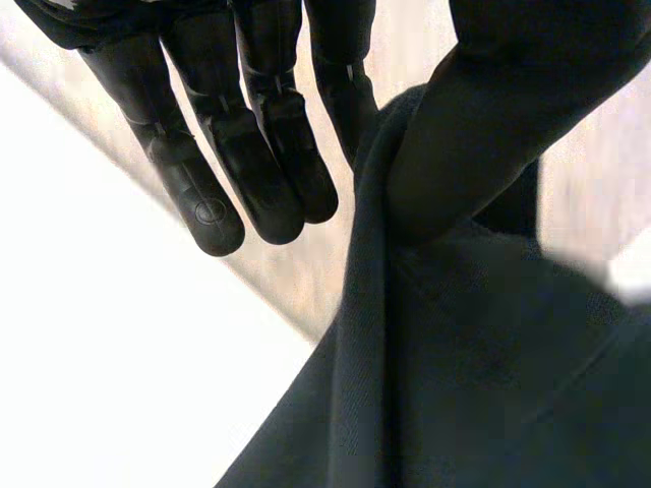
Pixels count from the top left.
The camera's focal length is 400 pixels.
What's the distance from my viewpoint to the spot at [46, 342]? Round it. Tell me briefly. The spot at [46, 342] sits about 48 centimetres away.
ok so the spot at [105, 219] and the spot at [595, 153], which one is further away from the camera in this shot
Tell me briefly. Probably the spot at [105, 219].
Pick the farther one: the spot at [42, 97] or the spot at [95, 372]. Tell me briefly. The spot at [42, 97] is further.
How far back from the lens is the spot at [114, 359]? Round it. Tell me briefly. Close to 49 centimetres.
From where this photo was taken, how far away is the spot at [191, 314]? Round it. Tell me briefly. About 52 centimetres.
